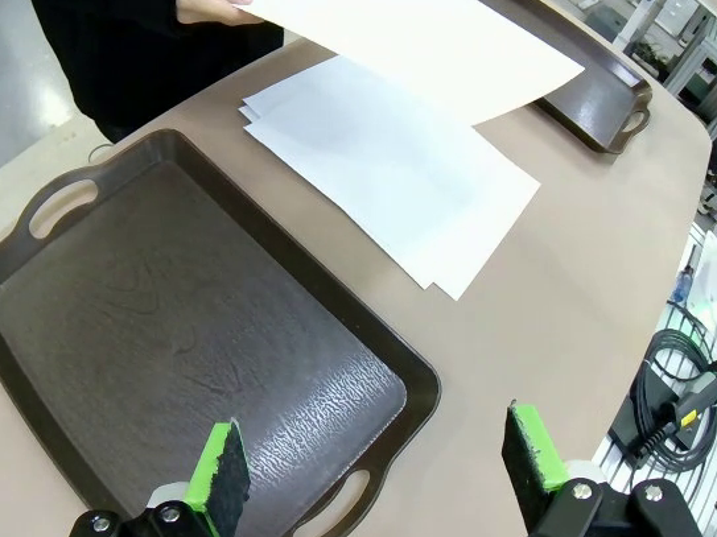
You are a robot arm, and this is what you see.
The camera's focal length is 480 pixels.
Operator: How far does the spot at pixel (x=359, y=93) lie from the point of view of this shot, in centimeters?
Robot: 56.7 cm
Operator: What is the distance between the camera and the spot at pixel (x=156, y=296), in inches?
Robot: 15.7 in
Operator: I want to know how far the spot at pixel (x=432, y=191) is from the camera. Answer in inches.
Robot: 20.4 in
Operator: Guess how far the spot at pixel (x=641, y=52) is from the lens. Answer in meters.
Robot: 2.262 m
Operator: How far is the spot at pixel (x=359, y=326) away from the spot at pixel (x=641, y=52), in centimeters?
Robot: 281.1 cm
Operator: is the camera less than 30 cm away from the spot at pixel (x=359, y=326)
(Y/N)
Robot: N
